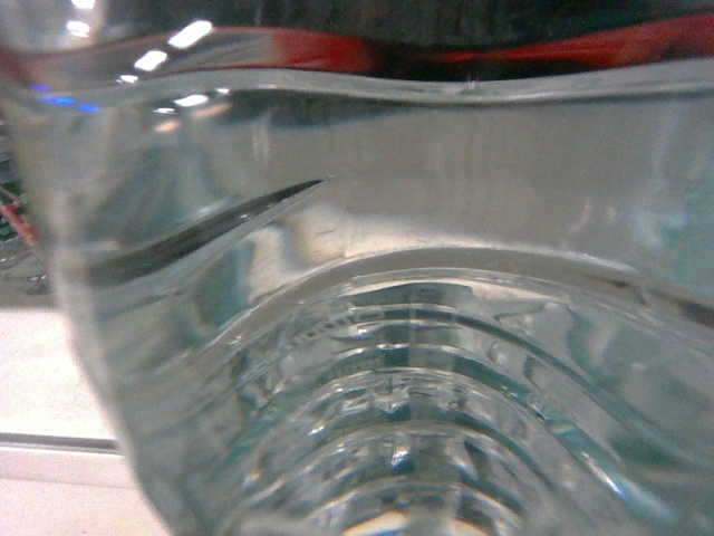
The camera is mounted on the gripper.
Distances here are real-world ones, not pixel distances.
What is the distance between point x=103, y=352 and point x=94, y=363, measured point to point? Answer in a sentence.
The Euclidean distance from point x=103, y=352 to point x=94, y=363 measures 14 millimeters.
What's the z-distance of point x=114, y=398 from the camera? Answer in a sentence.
Point x=114, y=398 lies at roughly 228 millimeters from the camera.
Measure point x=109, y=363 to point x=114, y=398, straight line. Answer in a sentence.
The Euclidean distance from point x=109, y=363 to point x=114, y=398 measures 21 millimeters.
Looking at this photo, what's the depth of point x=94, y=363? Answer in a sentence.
The camera is separated from point x=94, y=363 by 252 millimeters.
